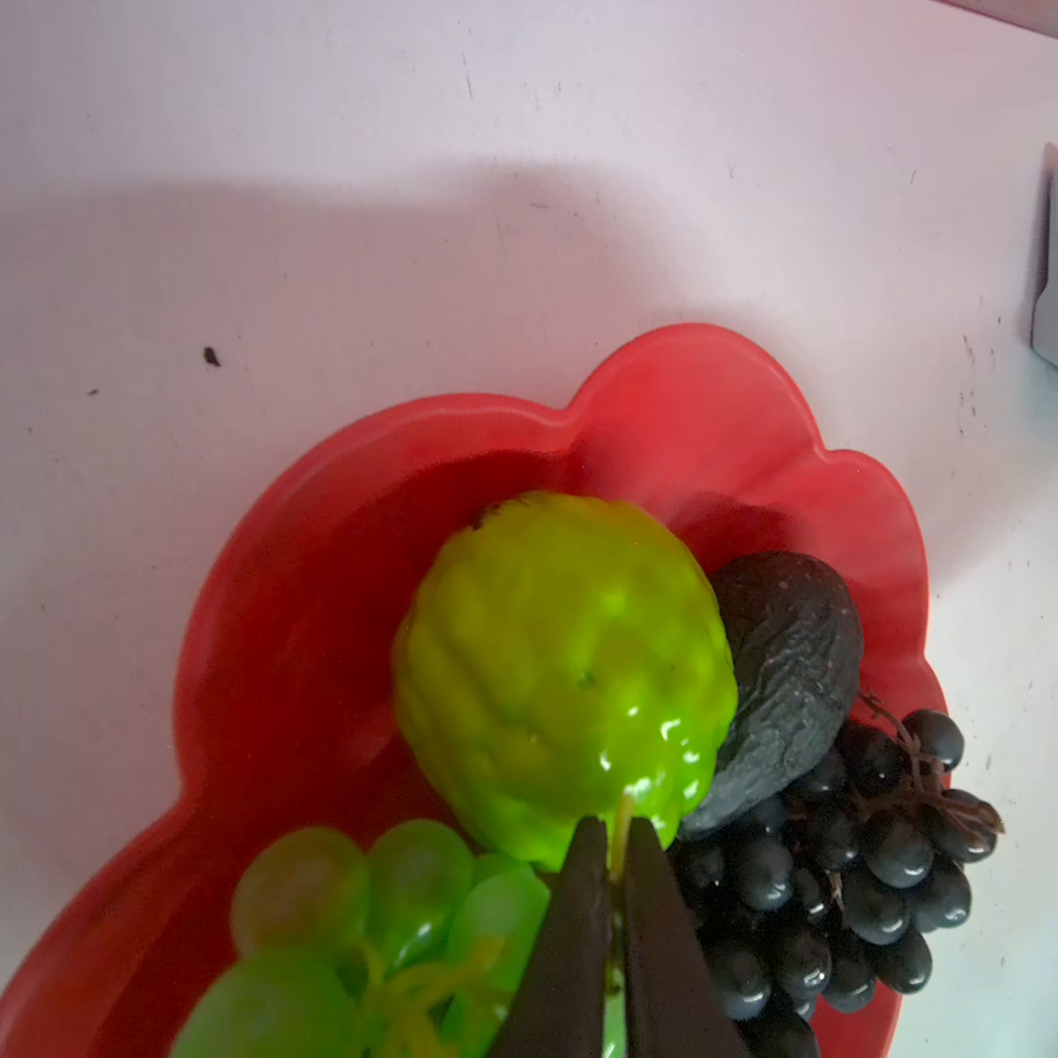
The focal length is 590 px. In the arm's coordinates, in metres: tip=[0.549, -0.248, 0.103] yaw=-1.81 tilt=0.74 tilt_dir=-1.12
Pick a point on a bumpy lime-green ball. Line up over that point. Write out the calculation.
Bumpy lime-green ball: pixel (566, 696)
Going straight down, the gripper lands at: (566, 819)
Error right in the picture ≈ -0.002 m
Error up in the picture ≈ 0.022 m
Picture right, in the arm's axes = (cos(yaw), sin(yaw)) = (cos(-1.81), sin(-1.81)) = (-0.237, -0.972)
Picture up, in the arm's axes = (-sin(yaw), cos(yaw)) = (0.972, -0.237)
Move = error right × picture right + error up × picture up = -0.002 × (-0.237, -0.972) + 0.022 × (0.972, -0.237) = (0.022, -0.003) m
Goal = tip + move = (0.549, -0.248) + (0.022, -0.003) = (0.571, -0.251) m
Distance to move = √(0.022² + (-0.003)²) = 0.022 m
Lined up to begin with (within 0.02 m)? 0.022 ≥ 0.02, so no
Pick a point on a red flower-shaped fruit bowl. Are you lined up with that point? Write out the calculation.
Red flower-shaped fruit bowl: pixel (683, 431)
Going straight down, the gripper lands at: (566, 819)
Error right in the picture ≈ 0.054 m
Error up in the picture ≈ 0.072 m
Picture right, in the arm's axes = (cos(yaw), sin(yaw)) = (cos(-1.81), sin(-1.81)) = (-0.237, -0.972)
Picture up, in the arm's axes = (-sin(yaw), cos(yaw)) = (0.972, -0.237)
Move = error right × picture right + error up × picture up = 0.054 × (-0.237, -0.972) + 0.072 × (0.972, -0.237) = (0.057, -0.070) m
Goal = tip + move = (0.549, -0.248) + (0.057, -0.070) = (0.606, -0.318) m
Distance to move = √(0.057² + (-0.070)²) = 0.090 m
Lined up (within 0.02 m)? 0.090 ≥ 0.02, so no
